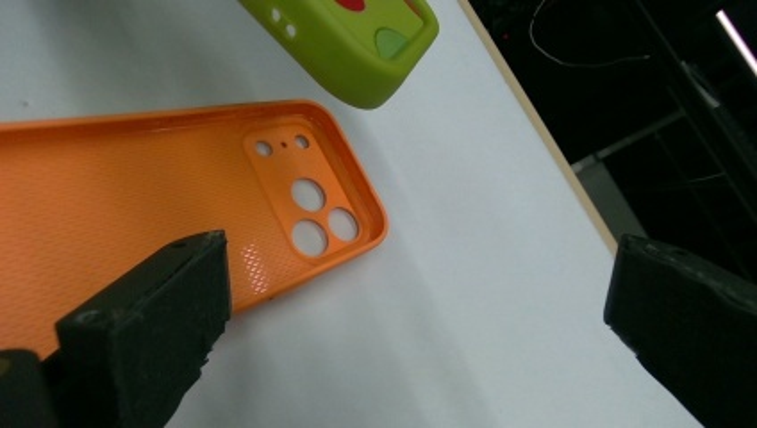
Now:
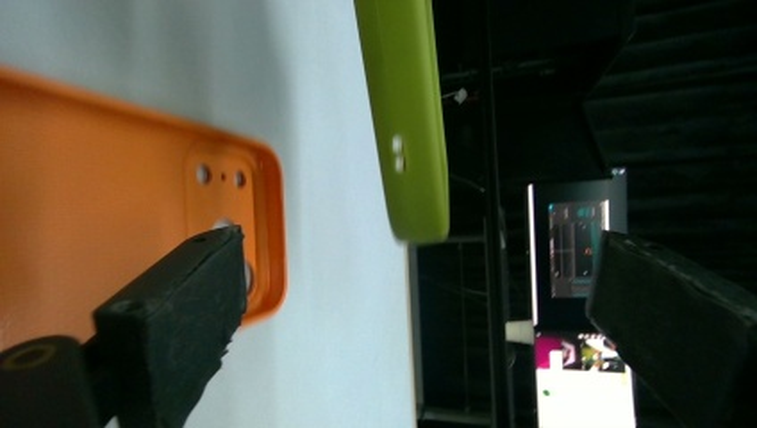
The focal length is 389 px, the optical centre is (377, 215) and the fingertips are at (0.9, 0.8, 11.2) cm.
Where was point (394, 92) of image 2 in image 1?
out of view
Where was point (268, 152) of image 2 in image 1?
[313, 107]
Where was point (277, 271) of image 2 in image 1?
[374, 210]
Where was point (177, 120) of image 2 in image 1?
[213, 111]
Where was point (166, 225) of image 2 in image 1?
[247, 198]
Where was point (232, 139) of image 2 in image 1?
[276, 110]
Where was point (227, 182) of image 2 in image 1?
[290, 148]
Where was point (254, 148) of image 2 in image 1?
[301, 111]
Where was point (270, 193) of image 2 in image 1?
[337, 145]
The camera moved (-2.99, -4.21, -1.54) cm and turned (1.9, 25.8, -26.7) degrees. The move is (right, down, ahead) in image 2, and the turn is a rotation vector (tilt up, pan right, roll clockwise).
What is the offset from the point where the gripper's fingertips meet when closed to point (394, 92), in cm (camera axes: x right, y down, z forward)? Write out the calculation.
Same point in image 1: out of view, so can't triangulate
Depth by eye ≈ 8.6 cm
Right of the camera = (x − centre x) × depth / focal length = (394 − 377) × 8.6 / 389 = 0.4 cm
Down from the camera = (y − centre y) × depth / focal length = (92 − 215) × 8.6 / 389 = -2.7 cm
From the fingertips = (right, down, depth) − fingertips = (0.4, -2.7, 8.6) − (0.9, 0.8, 11.2) = (-0.5, -3.5, -2.6) cm
Would the fingertips close on that exact spot? no
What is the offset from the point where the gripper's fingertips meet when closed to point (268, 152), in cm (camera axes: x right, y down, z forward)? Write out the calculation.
Same point in image 1: (313, 107)
Lens distortion: small
With the camera's turn undone = (313, 107) rotated by (-1.9, -25.8, 26.7) degrees = (181, 40)
Disparity in y = 40 − 152 = -112 px
Pixels from centre = 40 − 215 = -175 px
Depth = (focal length × move down − pixels from centre × move ahead) / disparity = (389 × (-4.21) − (-175) × (-1.54)) / (-112) = (-1637.69 − 269.5) / (-112) = -1907.19 / (-112) = 17.0 cm
Right of the camera = (x − centre x) × depth / focal length = (268 − 377) × 17.0 / 389 = -4.8 cm
Down from the camera = (y − centre y) × depth / focal length = (152 − 215) × 17.0 / 389 = -2.8 cm
From the fingertips = (right, down, depth) − fingertips = (-4.8, -2.8, 17.0) − (0.9, 0.8, 11.2) = (-5.7, -3.6, 5.8) cm
Would the fingertips close on that exact spot? no
